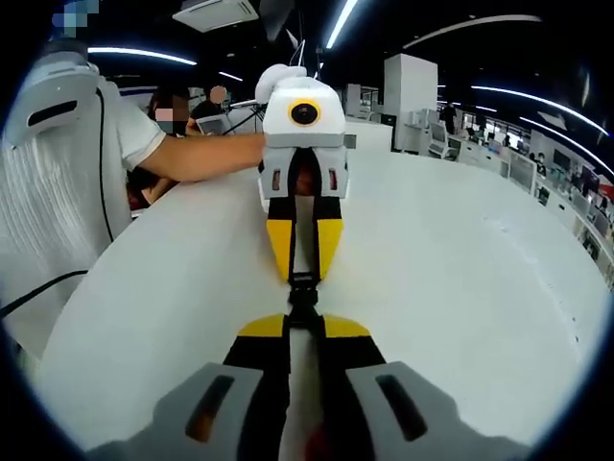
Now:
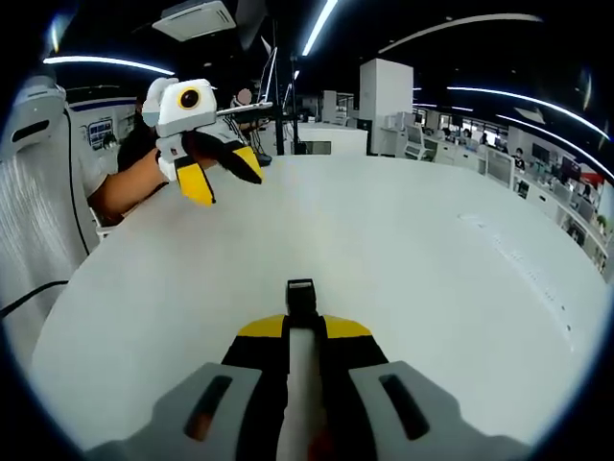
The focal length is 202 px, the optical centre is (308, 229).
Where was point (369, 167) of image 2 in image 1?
[394, 164]
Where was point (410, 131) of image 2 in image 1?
[434, 128]
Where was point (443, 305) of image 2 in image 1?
[467, 303]
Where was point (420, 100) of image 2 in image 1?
[445, 97]
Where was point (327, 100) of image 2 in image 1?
[351, 93]
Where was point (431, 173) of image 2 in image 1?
[456, 173]
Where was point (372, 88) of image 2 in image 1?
[397, 84]
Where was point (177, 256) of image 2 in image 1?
[210, 243]
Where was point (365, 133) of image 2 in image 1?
[389, 128]
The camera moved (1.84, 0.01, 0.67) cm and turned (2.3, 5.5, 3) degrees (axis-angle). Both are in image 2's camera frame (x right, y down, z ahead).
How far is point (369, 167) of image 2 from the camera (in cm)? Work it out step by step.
Same point in image 1: (394, 164)
Lens distortion: too large to triangulate
Estimated depth ≈ 50.7 cm
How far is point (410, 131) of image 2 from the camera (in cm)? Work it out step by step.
Same point in image 1: (434, 128)
Lens distortion: too large to triangulate
Estimated depth ≈ 290.1 cm
